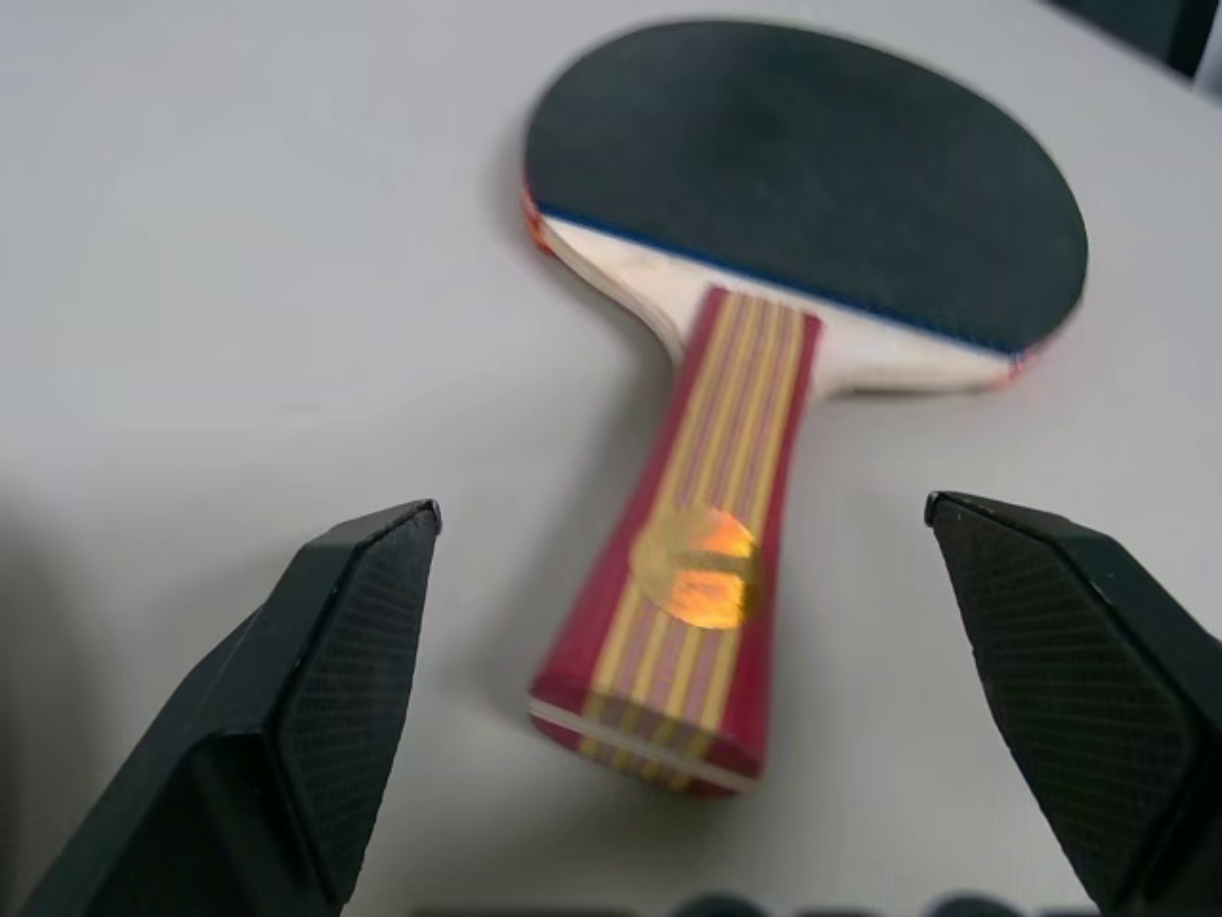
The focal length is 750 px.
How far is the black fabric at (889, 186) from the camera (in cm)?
20.3
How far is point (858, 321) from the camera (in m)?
0.166
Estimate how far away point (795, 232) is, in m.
0.182
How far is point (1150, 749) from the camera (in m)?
0.062
